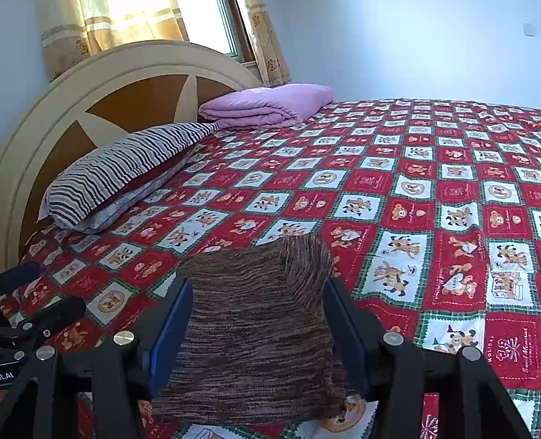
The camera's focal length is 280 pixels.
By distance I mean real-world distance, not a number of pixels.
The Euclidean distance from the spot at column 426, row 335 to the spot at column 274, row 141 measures 0.756 meters.
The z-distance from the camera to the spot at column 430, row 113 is 0.842 meters.
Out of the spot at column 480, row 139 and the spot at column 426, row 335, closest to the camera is the spot at column 426, row 335.
